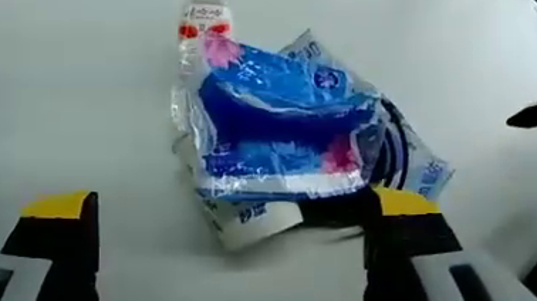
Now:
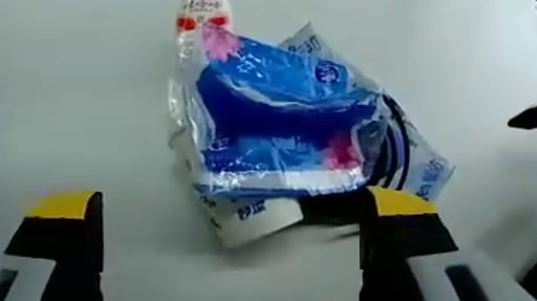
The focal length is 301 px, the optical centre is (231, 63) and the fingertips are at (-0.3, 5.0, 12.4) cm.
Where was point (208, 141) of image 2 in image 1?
[209, 146]
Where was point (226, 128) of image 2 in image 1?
[227, 134]
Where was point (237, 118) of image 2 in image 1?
[238, 124]
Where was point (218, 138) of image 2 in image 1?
[219, 143]
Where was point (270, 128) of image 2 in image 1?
[270, 133]
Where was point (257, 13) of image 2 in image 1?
[258, 18]
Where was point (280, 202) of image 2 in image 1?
[280, 205]
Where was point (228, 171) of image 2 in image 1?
[229, 175]
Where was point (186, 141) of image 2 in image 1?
[188, 146]
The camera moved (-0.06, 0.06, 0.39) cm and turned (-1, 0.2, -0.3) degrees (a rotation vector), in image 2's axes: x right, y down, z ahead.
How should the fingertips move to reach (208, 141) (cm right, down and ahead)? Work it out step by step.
Same point in image 1: (209, 146)
Lens distortion: small
With the camera's turn undone = (209, 146) rotated by (1, -0.2, 0.3) degrees = (208, 140)
Shift in y = 140 - 141 = -1 px, too small to triangulate
Depth: about 15.8 cm
Right of the camera = (x - centre x) * depth / focal length = (208 - 231) * 15.8 / 301 = -1.2 cm
Down from the camera = (y - centre y) * depth / focal length = (141 - 63) * 15.8 / 301 = 4.1 cm
Offset = (right, down, depth) - fingertips = (-1.2, 4.1, 15.8) - (-0.3, 5.0, 12.4) = (-0.9, -0.9, 3.4) cm
Would the fingertips close on that exact spot? no
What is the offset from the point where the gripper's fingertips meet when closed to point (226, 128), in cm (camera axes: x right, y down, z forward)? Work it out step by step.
Same point in image 1: (227, 134)
Lens distortion: small
With the camera's turn undone = (227, 134) rotated by (1, -0.2, 0.3) degrees = (226, 128)
Shift in x = 226 - 226 = 0 px, too small to triangulate
Depth: about 16.5 cm
Right of the camera = (x - centre x) * depth / focal length = (226 - 231) * 16.5 / 301 = -0.3 cm
Down from the camera = (y - centre y) * depth / focal length = (128 - 63) * 16.5 / 301 = 3.6 cm
Offset = (right, down, depth) - fingertips = (-0.3, 3.6, 16.5) - (-0.3, 5.0, 12.4) = (0.0, -1.4, 4.1) cm
Would the fingertips close on that exact spot? no
